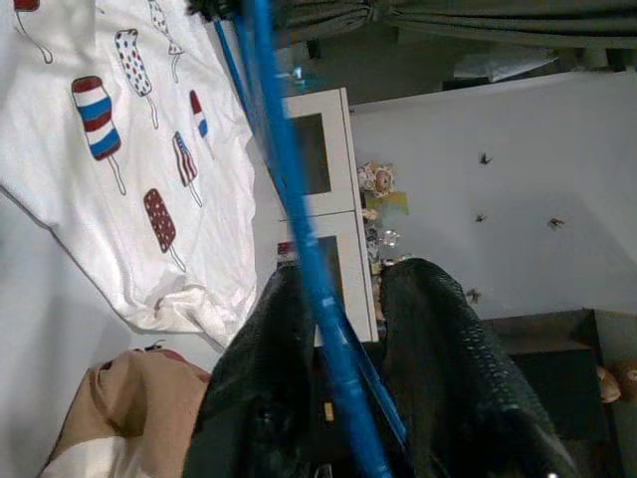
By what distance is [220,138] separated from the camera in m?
0.536

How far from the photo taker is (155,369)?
0.739 feet

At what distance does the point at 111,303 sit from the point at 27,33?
0.162 metres

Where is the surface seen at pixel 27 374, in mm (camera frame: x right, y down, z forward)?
(-141, 68, 194)

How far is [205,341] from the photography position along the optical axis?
16.22 inches

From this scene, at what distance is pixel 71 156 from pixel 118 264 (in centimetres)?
7.6

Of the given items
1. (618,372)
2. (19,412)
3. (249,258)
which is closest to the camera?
(19,412)

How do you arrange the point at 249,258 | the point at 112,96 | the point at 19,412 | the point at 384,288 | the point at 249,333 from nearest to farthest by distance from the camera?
the point at 249,333, the point at 384,288, the point at 19,412, the point at 112,96, the point at 249,258

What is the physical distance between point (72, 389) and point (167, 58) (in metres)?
0.308

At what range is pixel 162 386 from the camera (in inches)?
8.64

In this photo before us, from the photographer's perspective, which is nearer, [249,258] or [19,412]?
[19,412]

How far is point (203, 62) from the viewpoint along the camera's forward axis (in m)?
0.498

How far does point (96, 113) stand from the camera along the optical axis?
267 millimetres

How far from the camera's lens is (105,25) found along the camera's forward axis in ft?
0.924

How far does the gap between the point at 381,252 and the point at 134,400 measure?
132.8 centimetres

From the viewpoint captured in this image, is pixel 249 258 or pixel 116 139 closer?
pixel 116 139

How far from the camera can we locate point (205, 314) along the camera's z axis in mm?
393

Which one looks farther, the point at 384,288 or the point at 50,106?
the point at 50,106

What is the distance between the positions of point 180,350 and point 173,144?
0.190m

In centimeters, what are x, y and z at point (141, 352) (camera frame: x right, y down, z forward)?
(-10.3, 6.9, 23.5)

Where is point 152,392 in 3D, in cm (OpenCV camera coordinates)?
(-9.0, 8.6, 21.8)

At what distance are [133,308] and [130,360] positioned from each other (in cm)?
6.1

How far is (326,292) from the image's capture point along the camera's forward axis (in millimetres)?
68
